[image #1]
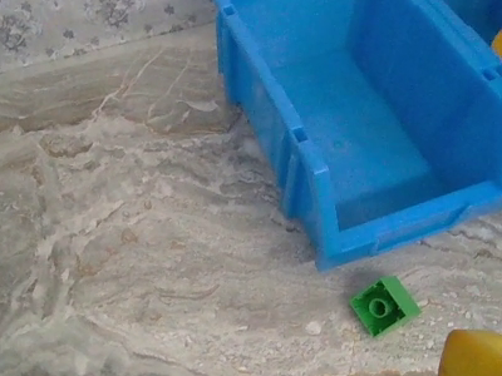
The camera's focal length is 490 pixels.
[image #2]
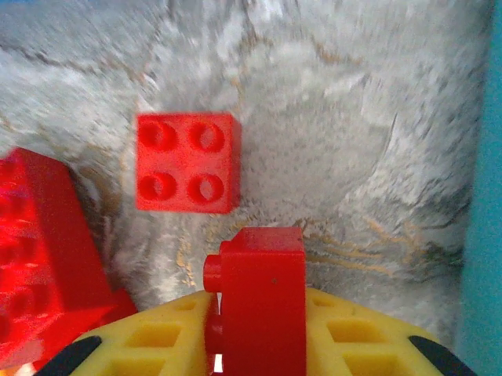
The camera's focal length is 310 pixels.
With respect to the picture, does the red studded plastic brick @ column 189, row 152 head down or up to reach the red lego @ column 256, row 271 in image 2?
down
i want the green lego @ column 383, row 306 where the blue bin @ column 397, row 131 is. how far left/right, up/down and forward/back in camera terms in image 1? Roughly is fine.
right 2 inches, up 5 inches, forward 4 inches
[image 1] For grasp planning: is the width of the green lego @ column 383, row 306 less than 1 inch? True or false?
false
